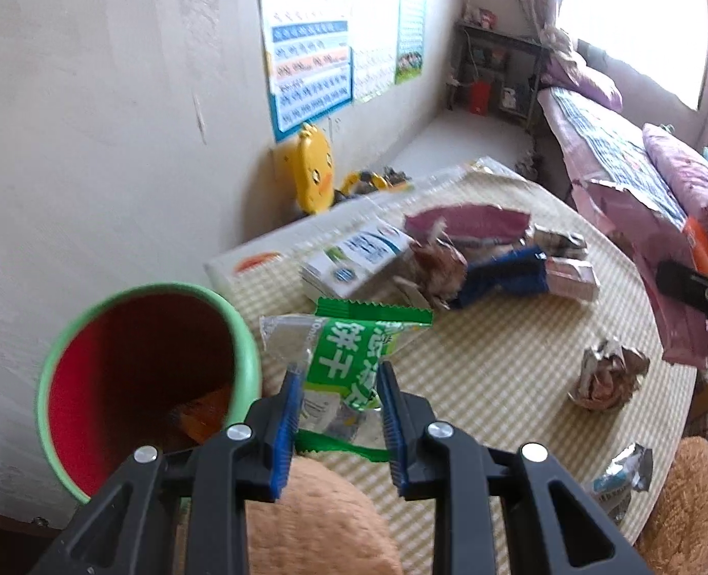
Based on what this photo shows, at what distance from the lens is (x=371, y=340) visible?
0.10 meters

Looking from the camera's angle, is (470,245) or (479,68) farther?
(479,68)

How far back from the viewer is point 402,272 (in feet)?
1.00

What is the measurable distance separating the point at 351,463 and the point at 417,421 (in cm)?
15.6

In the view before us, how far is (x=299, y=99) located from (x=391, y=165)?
80.3cm

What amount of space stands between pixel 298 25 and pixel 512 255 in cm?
67.6

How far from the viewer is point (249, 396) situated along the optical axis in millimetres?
205

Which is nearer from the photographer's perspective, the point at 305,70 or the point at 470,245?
the point at 470,245

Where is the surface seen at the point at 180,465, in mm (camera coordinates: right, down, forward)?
(-45, 47, 65)

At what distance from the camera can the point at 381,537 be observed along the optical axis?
0.463 feet

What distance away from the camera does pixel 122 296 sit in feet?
0.91

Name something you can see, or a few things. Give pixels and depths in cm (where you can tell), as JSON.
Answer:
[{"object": "milk carton", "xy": [359, 263], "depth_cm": 28.9}, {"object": "maroon packet", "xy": [467, 222], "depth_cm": 33.4}, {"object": "blue wrapper", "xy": [503, 273], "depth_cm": 28.9}, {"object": "silver wrapper", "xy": [621, 474]}, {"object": "crumpled paper ball", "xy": [606, 376], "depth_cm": 20.1}]

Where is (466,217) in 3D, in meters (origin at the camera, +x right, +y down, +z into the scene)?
(0.127, -0.079, 0.335)

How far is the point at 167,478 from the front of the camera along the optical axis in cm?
5.8

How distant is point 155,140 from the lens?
0.39m

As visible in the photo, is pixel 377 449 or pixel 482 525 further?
pixel 377 449

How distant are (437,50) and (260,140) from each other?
5.049 feet

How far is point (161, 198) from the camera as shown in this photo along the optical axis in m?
0.45
